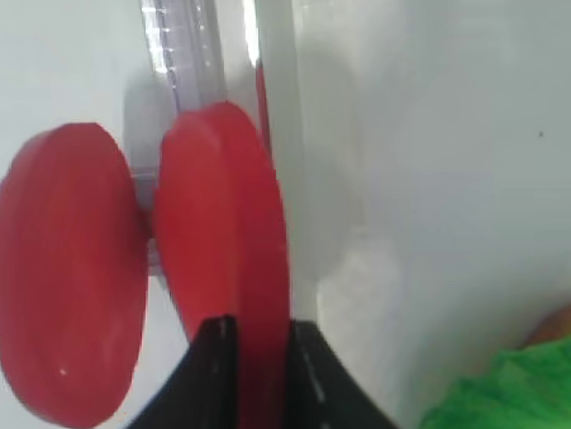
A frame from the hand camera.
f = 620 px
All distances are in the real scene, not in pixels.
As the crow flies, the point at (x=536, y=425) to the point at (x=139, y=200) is 14.7 cm.
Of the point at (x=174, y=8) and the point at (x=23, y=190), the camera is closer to the point at (x=23, y=190).
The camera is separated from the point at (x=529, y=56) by 18.2 cm.
